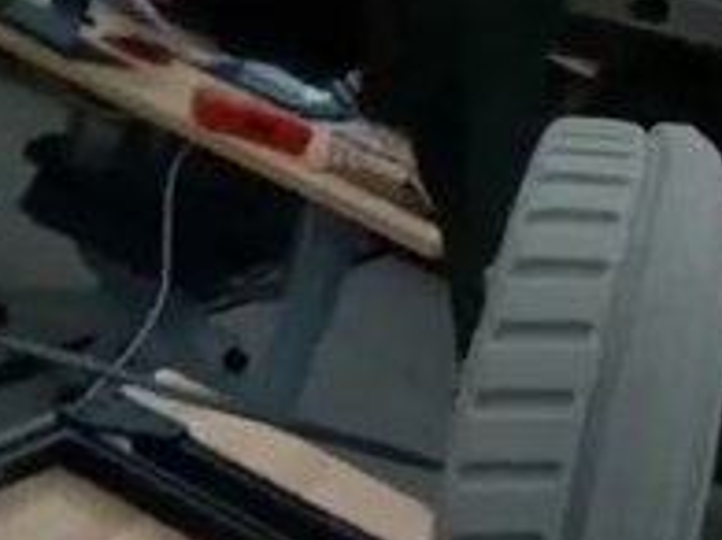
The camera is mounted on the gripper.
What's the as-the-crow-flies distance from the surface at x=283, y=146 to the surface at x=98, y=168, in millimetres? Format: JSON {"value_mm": 837}
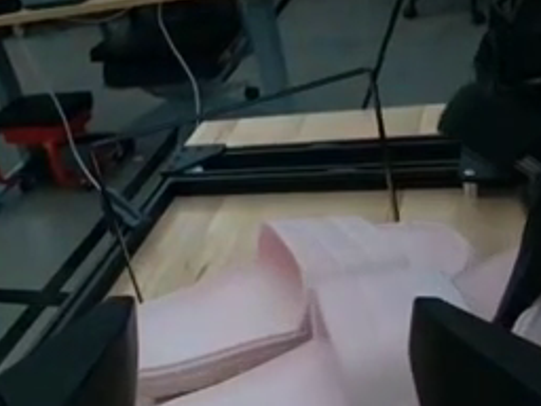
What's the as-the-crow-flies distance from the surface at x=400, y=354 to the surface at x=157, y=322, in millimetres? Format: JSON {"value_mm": 175}
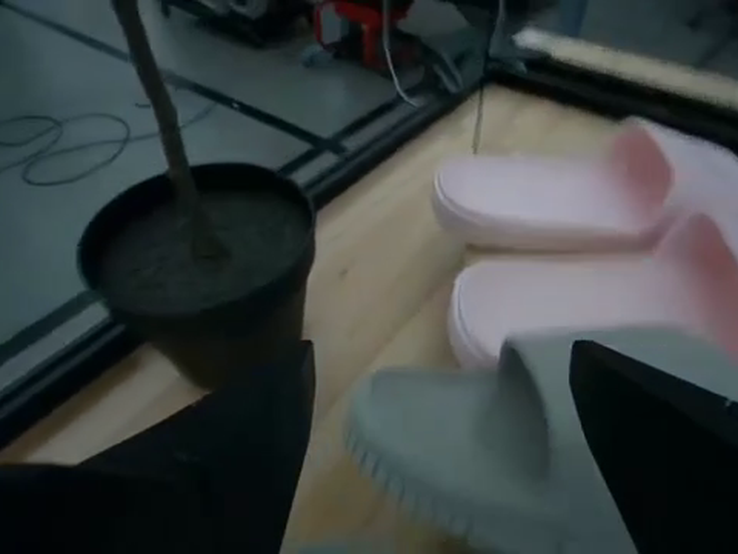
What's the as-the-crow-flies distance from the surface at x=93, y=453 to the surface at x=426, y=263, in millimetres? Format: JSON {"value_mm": 253}
